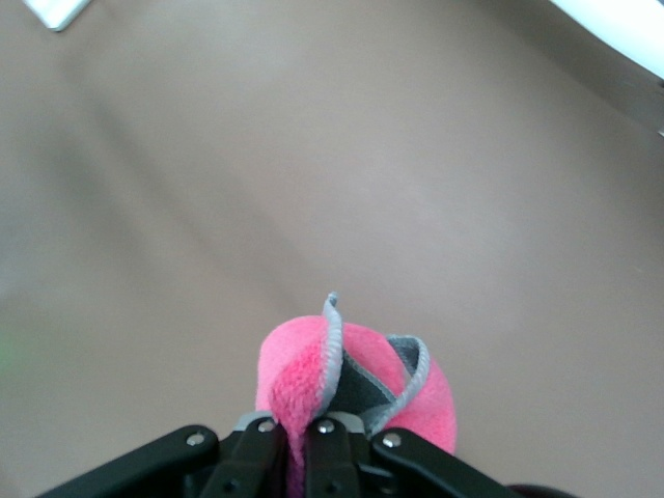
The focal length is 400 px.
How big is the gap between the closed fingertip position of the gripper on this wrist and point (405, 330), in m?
0.31

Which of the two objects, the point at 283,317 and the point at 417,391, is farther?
the point at 283,317

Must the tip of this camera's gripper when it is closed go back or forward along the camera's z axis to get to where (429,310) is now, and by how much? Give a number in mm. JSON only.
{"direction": "forward", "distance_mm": 293}

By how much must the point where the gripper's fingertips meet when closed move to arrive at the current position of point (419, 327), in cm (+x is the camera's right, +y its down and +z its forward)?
(10.7, 2.7, 29.2)

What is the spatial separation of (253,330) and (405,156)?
287 millimetres

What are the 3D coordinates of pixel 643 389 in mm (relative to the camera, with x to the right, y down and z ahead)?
(310, 139, 399)

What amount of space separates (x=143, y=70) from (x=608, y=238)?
0.67m

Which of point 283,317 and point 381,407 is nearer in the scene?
point 381,407

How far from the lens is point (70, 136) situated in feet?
2.05

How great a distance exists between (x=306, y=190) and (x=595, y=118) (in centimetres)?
34.5

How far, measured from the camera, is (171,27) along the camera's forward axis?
61.6 centimetres

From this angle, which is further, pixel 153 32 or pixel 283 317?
pixel 153 32

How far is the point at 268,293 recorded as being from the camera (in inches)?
19.91

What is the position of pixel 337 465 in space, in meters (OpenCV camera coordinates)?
(0.001, 0.051, 0.095)

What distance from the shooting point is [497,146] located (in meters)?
0.47

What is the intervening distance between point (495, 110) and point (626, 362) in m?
0.31

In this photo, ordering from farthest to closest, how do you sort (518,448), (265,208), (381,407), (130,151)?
(130,151)
(265,208)
(518,448)
(381,407)

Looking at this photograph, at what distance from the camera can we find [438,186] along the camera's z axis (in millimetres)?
479

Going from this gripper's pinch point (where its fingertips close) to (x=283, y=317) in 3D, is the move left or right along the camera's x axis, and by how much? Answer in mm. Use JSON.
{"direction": "left", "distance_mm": 52}

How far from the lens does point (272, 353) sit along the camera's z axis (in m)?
0.16

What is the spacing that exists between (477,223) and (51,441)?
2.056 feet

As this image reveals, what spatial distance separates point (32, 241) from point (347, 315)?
1.642ft

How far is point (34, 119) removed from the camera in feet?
2.12

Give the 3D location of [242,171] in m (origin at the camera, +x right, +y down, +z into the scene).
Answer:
(-0.125, -0.107, 0.543)

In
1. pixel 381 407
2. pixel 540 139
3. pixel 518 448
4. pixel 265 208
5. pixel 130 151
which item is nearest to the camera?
pixel 381 407

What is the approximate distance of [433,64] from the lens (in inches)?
19.96

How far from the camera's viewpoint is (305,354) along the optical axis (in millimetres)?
138
